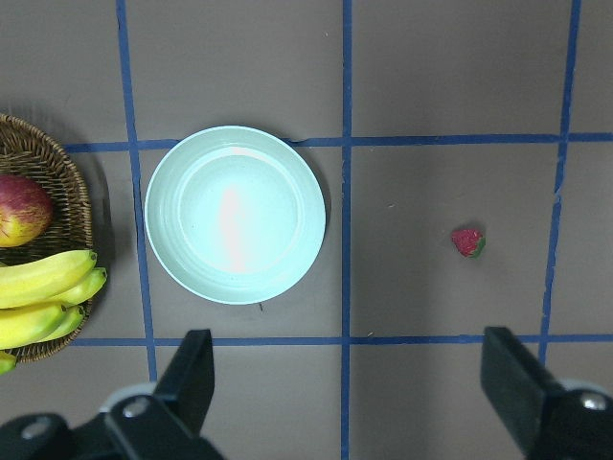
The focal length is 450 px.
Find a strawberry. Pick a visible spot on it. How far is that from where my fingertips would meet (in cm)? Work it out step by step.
Where the fingertips would meet: at (346, 337), depth ≈ 15.9 cm
Strawberry: at (469, 240), depth ≈ 49.0 cm
Forward = object depth − fingertip depth = 49.0 − 15.9 = 33.1 cm
Right of the fingertips ≈ 15.9 cm
Down from the fingertips ≈ -2.6 cm
Straight-line distance = √(forward² + right² + down²) = √(33.1² + 15.9² + (-2.6)²) = 36.8 cm
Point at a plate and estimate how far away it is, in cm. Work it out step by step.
Location: (235, 211)
Opposite edges: (170, 150), (298, 279)
Apparent span = √((298 − 170)² + (279 − 150)²) = 182 px
Actual span ≈ 19.8 cm
Depth = focal length × actual span / apparent span = 450 × 19.8 / 182 = 49.0 cm
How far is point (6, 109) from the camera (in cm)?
49.2
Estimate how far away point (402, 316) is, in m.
0.536
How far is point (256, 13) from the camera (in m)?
0.469
